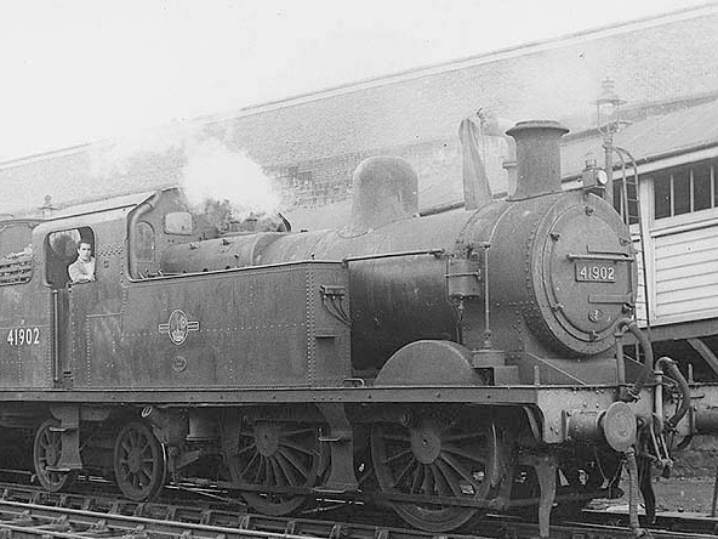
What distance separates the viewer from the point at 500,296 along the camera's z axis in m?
8.40

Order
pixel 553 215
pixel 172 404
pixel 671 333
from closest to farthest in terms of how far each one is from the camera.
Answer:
pixel 553 215, pixel 172 404, pixel 671 333

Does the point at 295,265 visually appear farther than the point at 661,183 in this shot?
No

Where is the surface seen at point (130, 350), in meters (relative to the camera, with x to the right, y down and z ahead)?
(-2.13, 0.75, 10.47)

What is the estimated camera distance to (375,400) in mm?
8393

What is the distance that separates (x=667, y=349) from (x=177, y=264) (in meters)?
6.36

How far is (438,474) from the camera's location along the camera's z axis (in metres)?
8.49

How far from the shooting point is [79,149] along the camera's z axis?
37.2 metres

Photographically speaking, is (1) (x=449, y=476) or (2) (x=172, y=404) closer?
(1) (x=449, y=476)

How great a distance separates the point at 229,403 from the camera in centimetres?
943

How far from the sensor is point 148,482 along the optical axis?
35.1 feet

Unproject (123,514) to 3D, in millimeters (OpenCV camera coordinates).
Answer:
(-2217, 2297, 10562)

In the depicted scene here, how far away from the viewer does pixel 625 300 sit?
8828mm

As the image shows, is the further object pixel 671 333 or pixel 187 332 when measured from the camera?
pixel 671 333

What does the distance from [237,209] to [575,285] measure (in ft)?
13.3

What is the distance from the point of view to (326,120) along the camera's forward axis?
27537mm

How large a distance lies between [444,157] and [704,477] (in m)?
11.6

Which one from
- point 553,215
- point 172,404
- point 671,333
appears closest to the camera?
point 553,215

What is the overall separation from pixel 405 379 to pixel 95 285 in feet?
12.7

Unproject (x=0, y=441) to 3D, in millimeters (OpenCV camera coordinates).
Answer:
(-4258, 2039, 13352)

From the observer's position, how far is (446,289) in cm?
857

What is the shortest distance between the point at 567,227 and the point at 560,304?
58cm

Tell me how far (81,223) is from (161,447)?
2359 millimetres
